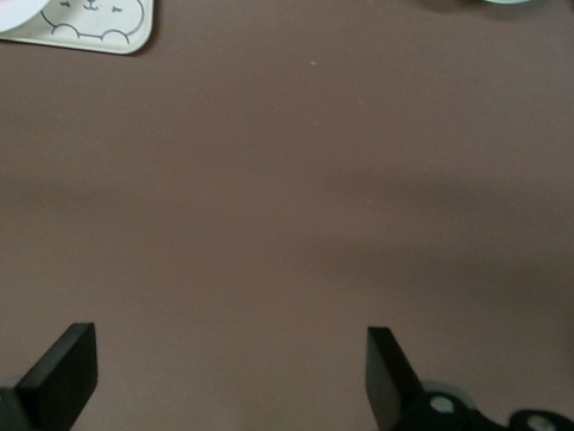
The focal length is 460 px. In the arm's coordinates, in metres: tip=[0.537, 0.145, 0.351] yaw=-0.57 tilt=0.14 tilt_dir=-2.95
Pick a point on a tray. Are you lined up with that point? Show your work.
Tray: pixel (100, 10)
Spot straight below the gripper: (284, 155)
Gap right in the picture ≈ -0.197 m
Gap up in the picture ≈ 0.159 m
Picture right, in the arm's axes = (cos(yaw), sin(yaw)) = (cos(-0.57), sin(-0.57)) = (0.842, -0.540)
Picture up, in the arm's axes = (-sin(yaw), cos(yaw)) = (0.540, 0.842)
Move = gap right * picture right + gap up * picture up = -0.197 * (0.842, -0.540) + 0.159 * (0.540, 0.842) = (-0.080, 0.240) m
Goal = tip + move = (0.537, 0.145) + (-0.080, 0.240) = (0.457, 0.385) m
Distance to move = sqrt((-0.080)^2 + 0.240^2) = 0.253 m
Lined up (within 0.02 m)? 0.253 >= 0.02, so no
